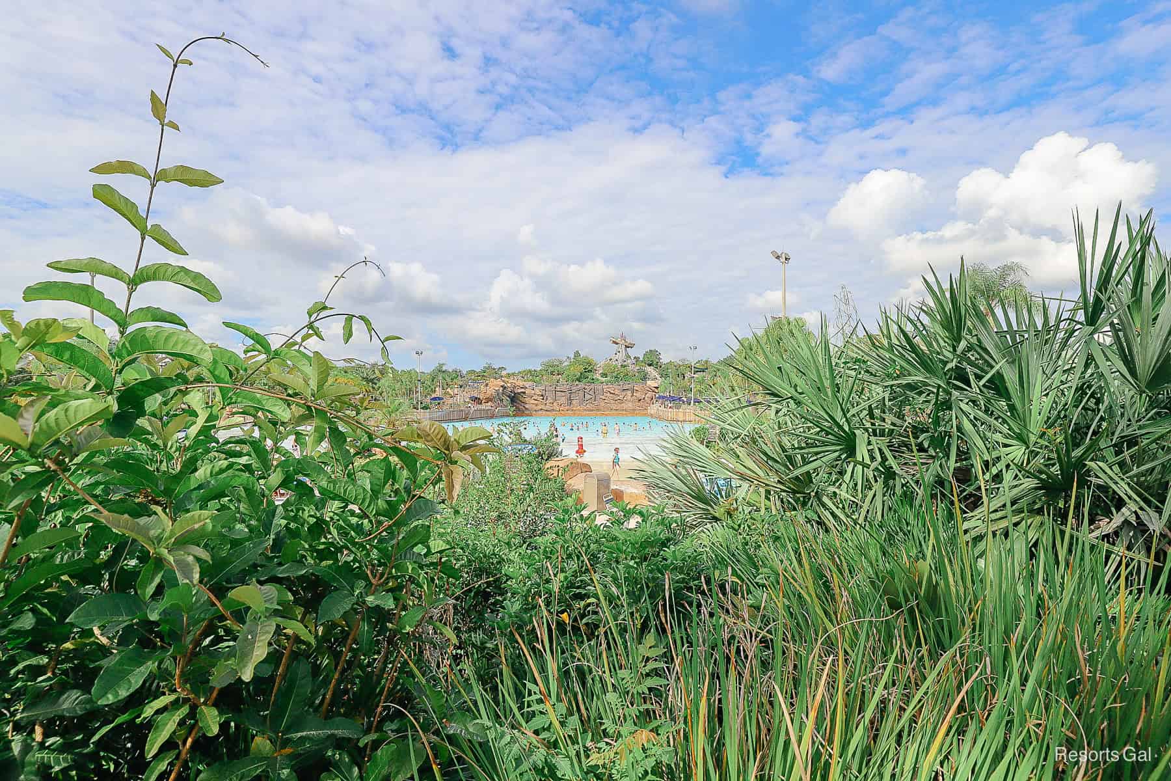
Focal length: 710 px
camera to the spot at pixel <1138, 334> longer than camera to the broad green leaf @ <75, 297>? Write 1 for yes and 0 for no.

1

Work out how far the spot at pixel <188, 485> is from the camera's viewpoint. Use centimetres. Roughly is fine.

82 centimetres

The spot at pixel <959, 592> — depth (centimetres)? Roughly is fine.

88 centimetres

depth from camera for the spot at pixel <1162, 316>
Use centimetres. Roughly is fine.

96 centimetres

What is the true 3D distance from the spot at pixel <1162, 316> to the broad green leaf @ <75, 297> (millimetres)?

1379 millimetres

